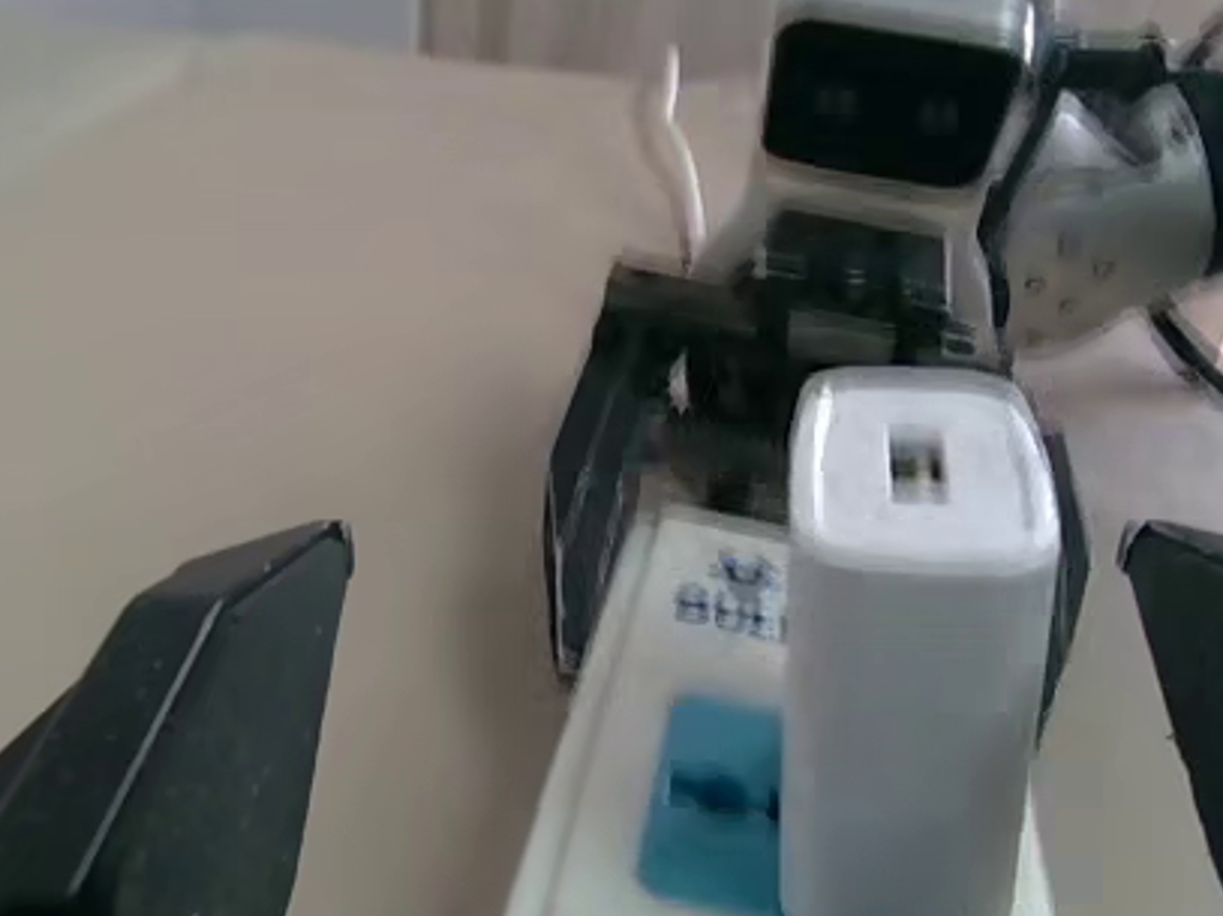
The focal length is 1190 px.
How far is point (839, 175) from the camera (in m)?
0.206
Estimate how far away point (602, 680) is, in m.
0.155
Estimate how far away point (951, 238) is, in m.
0.216
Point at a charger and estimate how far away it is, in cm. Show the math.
Position in the image: (921, 656)
Opposite edges: (786, 663), (1045, 671)
Span in the image = √((1045 − 786)² + (671 − 663)²) = 259 px
True span ≈ 2.2 cm
Distance = focal length × true span / span in the image = 1190 × 2.2 / 259 = 10.1 cm
